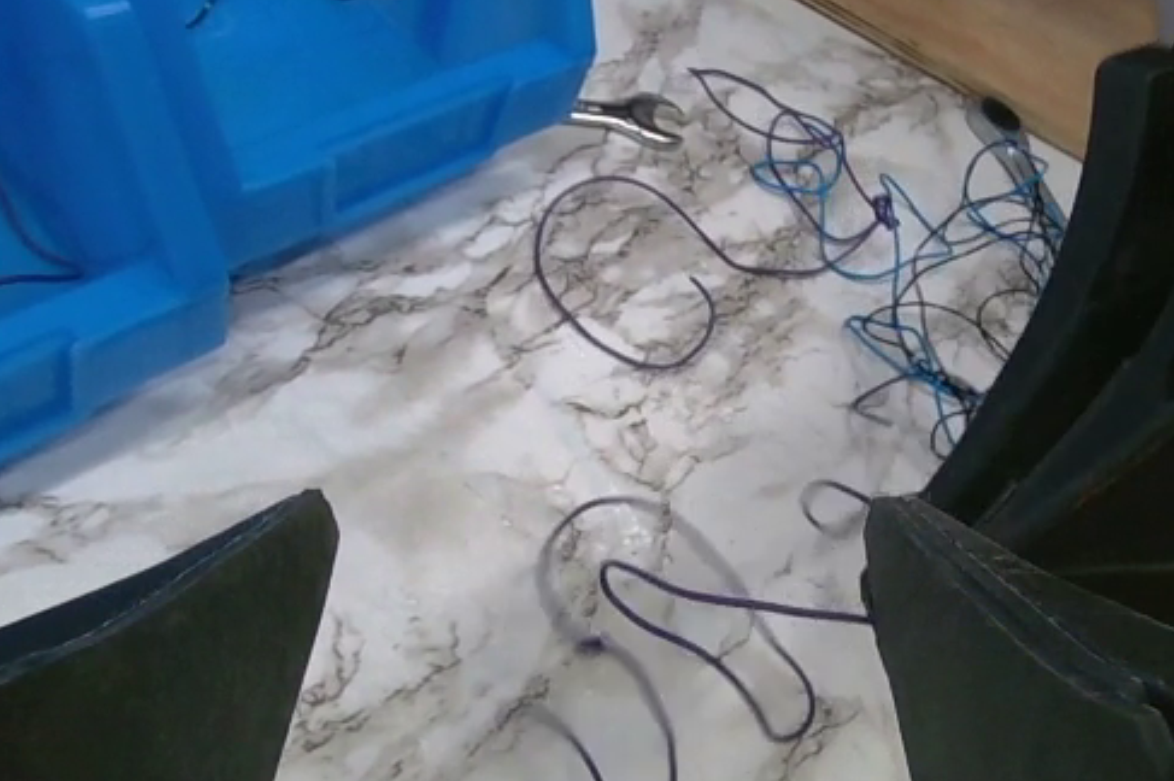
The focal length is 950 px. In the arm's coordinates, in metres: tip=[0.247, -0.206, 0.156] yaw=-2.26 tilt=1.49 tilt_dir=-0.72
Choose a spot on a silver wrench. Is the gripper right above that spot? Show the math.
Silver wrench: at (627, 116)
Spot straight below the gripper: (438, 750)
Gap right in the image ≈ 0.048 m
Gap up in the image ≈ 0.270 m
Image right, in the arm's axes = (cos(yaw), sin(yaw)) = (cos(-2.26), sin(-2.26)) = (-0.636, -0.772)
Image up, in the arm's axes = (-sin(yaw), cos(yaw)) = (0.772, -0.636)
Move = gap right × image right + gap up × image up = 0.048 × (-0.636, -0.772) + 0.270 × (0.772, -0.636) = (0.178, -0.209) m
Goal = tip + move = (0.247, -0.206) + (0.178, -0.209) = (0.425, -0.415) m
Length of the move = √(0.178² + (-0.209)²) = 0.275 m
Lined up (within 0.02 m)? 0.275 ≥ 0.02, so no
